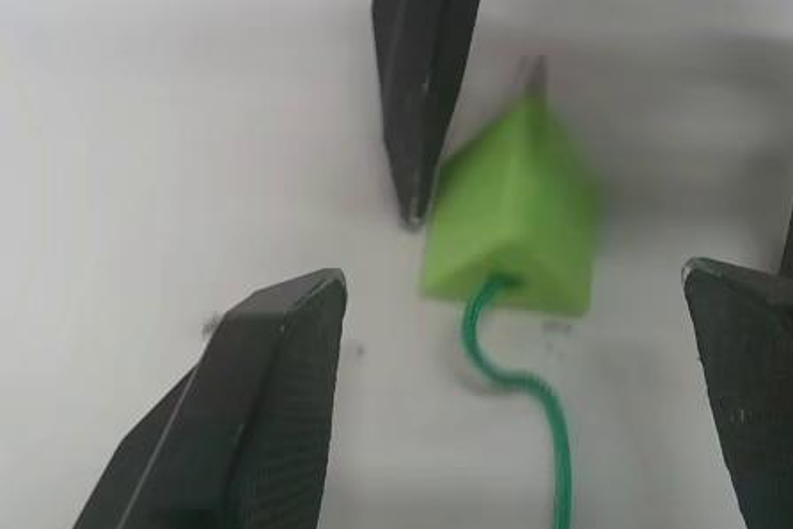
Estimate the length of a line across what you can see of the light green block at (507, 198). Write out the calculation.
Actual size: about 3.2 cm
Edges: (439, 189), (599, 210)
Size in the image = sqrt((599 - 439)^2 + (210 - 189)^2) = 161 px
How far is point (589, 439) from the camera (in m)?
0.117
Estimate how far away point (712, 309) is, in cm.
9.1
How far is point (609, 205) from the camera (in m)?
0.143
